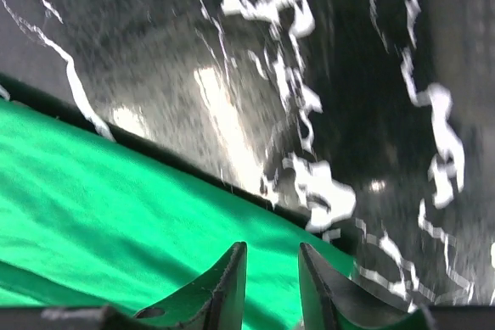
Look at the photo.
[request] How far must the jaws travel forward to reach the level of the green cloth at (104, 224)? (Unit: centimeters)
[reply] Roughly 3.6 centimeters.
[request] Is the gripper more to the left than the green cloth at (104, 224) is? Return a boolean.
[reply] false
